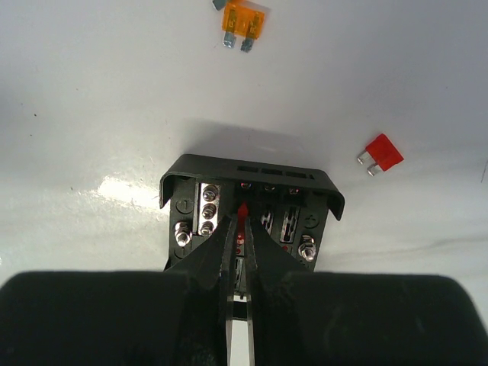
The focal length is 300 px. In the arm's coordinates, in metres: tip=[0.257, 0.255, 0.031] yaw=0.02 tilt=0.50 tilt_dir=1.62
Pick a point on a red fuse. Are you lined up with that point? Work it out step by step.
Red fuse: at (382, 155)
Where the gripper would land: (235, 213)
Error right in the image ≈ 0.081 m
Error up in the image ≈ 0.025 m
Image right, in the arm's axes = (cos(yaw), sin(yaw)) = (cos(0.02), sin(0.02)) = (1.000, 0.020)
Image up, in the arm's axes = (-sin(yaw), cos(yaw)) = (-0.020, 1.000)
Move = error right * image right + error up * image up = 0.081 * (1.000, 0.020) + 0.025 * (-0.020, 1.000) = (0.081, 0.027) m
Target = tip + move = (0.257, 0.255) + (0.081, 0.027) = (0.338, 0.282) m
Distance to move = sqrt(0.081^2 + 0.027^2) = 0.085 m
Lined up (within 0.02 m)? 0.085 >= 0.02, so no
